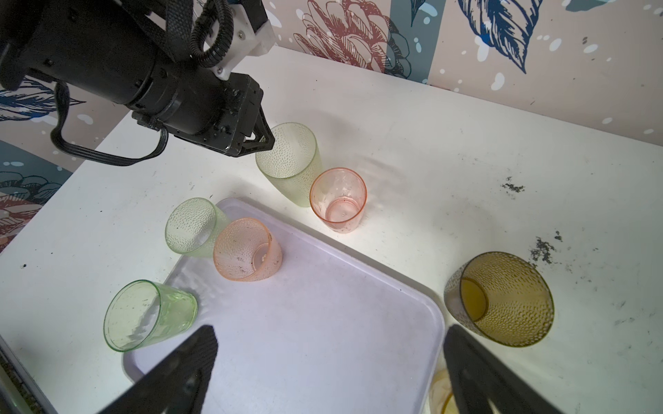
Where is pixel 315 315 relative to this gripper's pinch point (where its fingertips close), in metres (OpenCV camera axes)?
(-0.020, 0.093, 0.224)

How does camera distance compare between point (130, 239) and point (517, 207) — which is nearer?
point (517, 207)

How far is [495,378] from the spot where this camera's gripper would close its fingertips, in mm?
56

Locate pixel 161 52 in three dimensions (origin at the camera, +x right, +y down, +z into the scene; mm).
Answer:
(-117, -97, 160)

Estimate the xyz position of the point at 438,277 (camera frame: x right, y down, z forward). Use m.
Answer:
(0.145, 0.094, 0.315)

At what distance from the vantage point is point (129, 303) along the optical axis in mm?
306

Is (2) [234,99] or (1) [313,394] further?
(1) [313,394]

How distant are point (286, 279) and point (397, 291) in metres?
0.16

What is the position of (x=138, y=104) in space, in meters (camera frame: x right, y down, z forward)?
(-0.135, -0.065, 0.163)

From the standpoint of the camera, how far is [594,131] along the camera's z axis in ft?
1.17

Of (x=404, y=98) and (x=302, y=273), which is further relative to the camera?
(x=404, y=98)

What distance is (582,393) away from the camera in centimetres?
25.1

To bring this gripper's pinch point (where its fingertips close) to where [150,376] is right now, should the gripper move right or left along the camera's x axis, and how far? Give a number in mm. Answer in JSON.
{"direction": "left", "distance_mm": 51}

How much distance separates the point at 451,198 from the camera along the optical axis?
13.82 inches

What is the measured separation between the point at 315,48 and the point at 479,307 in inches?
21.50

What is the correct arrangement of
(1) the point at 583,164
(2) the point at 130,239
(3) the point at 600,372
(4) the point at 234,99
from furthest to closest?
(2) the point at 130,239 → (1) the point at 583,164 → (3) the point at 600,372 → (4) the point at 234,99

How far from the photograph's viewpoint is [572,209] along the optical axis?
320 millimetres

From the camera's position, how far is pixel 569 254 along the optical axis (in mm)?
301

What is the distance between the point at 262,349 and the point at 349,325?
122 millimetres

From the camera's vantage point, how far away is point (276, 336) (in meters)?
0.32

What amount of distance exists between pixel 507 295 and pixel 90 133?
85.8cm

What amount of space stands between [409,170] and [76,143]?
0.73m

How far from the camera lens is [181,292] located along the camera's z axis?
0.33m

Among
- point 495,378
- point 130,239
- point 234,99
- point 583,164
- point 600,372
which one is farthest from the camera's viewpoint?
point 130,239

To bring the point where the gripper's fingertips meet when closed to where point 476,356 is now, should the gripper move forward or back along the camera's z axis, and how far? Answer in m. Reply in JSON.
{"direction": "back", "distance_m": 0.019}

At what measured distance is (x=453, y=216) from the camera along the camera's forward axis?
34.1 cm

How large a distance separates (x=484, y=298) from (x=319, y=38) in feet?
1.74
